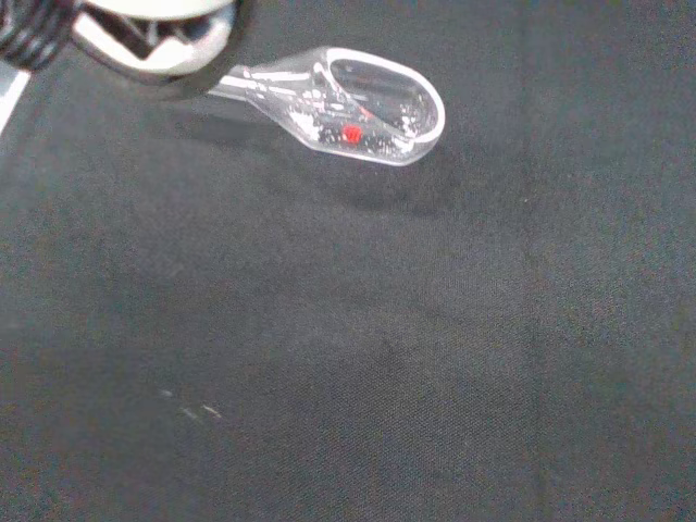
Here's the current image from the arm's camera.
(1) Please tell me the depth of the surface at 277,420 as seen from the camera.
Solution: approximately 19.7 centimeters
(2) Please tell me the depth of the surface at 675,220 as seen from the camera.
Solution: approximately 24.3 centimeters
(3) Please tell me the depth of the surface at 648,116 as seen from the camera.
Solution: approximately 26.8 centimeters
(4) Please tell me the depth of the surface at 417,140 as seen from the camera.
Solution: approximately 24.6 centimeters
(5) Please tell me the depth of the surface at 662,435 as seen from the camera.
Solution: approximately 20.3 centimeters
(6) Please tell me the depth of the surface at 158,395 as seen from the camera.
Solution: approximately 19.9 centimeters
